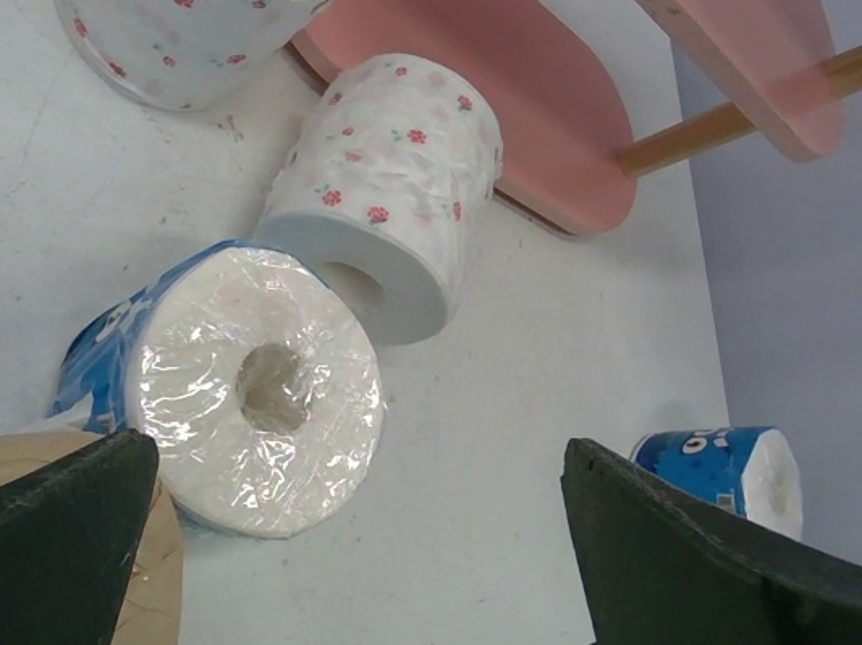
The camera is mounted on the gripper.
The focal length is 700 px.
### From the camera's perspective, if the gripper moves sideways to knock the white roll seen at 175,33 aside, is the gripper side closest to the white roll seen at 175,33 its right or left?
Left.

### Which vertical edge of the frame is not the closest one to the white roll seen at 175,33, right or left?
Right.

